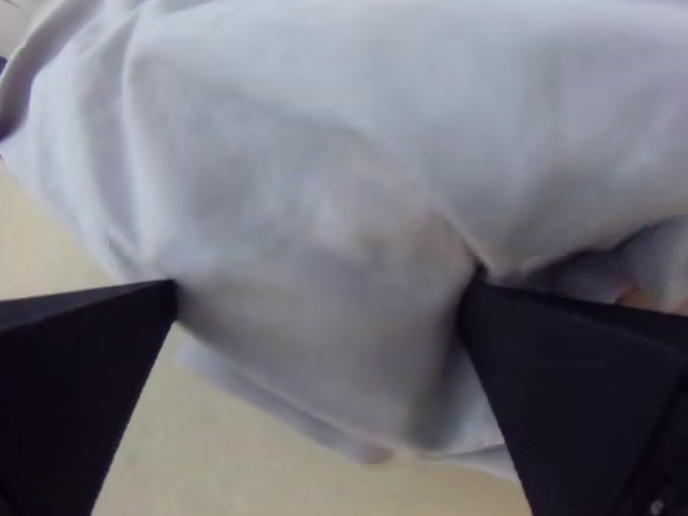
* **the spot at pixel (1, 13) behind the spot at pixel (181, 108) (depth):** 72.3 cm.
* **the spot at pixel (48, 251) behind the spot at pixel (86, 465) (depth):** 25.7 cm.
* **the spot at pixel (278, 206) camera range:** 8.9 cm.
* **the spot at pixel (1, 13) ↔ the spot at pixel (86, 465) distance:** 134.1 cm.
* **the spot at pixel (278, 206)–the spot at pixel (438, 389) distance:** 5.9 cm.
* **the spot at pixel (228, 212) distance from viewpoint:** 9.2 cm.
